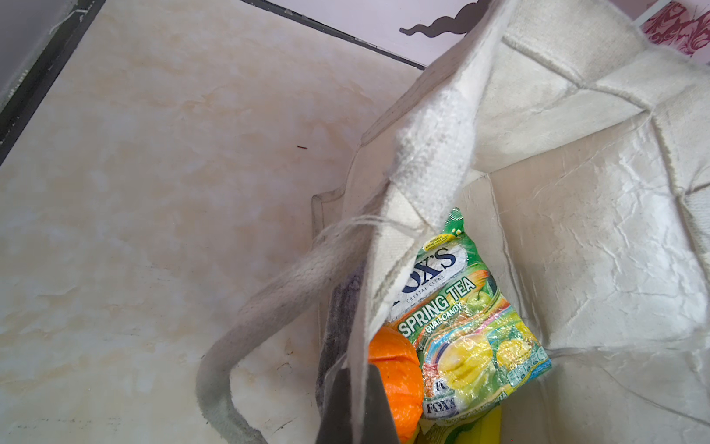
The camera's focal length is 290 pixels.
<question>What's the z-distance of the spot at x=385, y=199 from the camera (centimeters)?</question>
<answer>8.2 centimeters</answer>
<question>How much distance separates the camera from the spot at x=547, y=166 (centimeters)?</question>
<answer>23.2 centimeters</answer>
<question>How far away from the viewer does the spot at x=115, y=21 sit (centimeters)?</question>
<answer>36.3 centimeters</answer>
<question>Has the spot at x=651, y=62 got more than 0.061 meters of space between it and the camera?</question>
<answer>yes</answer>
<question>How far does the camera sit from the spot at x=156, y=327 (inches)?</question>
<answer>10.5 inches</answer>
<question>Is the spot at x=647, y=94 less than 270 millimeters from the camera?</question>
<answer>yes</answer>
